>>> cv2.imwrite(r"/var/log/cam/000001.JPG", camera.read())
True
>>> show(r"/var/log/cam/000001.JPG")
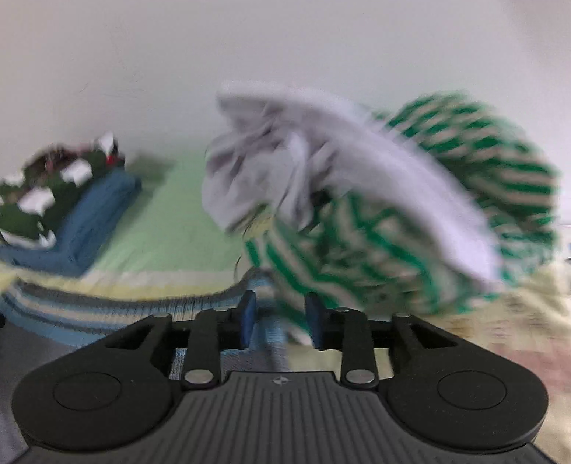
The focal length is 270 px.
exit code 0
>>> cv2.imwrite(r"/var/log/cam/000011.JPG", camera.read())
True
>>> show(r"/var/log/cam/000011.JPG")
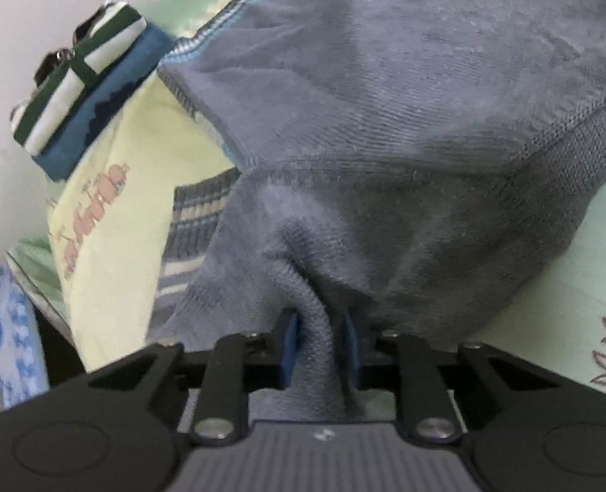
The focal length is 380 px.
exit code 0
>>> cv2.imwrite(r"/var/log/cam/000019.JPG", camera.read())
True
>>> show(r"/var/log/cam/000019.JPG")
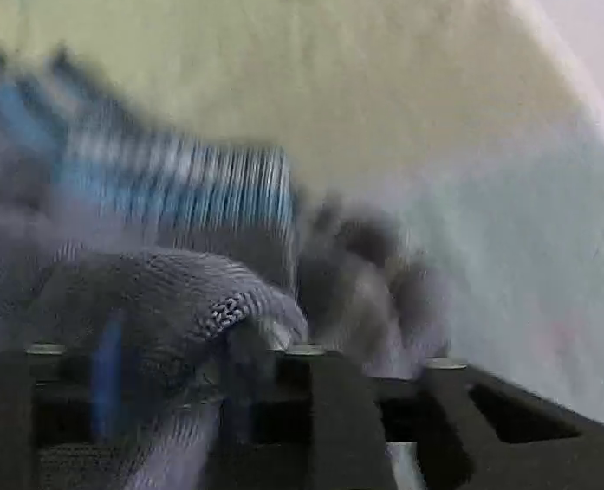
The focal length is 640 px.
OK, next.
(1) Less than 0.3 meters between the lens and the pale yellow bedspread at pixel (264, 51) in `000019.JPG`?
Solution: no
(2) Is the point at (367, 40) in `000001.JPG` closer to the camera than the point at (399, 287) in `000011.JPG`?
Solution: no
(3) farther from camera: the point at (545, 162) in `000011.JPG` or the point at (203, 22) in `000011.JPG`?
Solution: the point at (203, 22) in `000011.JPG`
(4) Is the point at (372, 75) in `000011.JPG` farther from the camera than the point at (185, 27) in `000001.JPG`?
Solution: no
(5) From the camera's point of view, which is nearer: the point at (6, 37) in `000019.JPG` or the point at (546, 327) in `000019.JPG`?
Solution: the point at (546, 327) in `000019.JPG`
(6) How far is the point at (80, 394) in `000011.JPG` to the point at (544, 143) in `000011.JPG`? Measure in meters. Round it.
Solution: 0.17 meters
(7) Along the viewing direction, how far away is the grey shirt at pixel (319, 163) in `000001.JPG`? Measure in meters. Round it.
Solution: 0.19 meters
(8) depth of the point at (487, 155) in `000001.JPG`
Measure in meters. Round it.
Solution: 0.18 meters
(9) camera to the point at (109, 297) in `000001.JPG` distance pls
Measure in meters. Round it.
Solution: 0.21 meters
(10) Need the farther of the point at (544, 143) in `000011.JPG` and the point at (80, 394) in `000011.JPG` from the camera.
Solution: the point at (544, 143) in `000011.JPG`
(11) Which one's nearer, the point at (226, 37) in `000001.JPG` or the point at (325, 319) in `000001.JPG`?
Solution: the point at (325, 319) in `000001.JPG`
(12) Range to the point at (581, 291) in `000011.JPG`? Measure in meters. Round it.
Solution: 0.12 meters
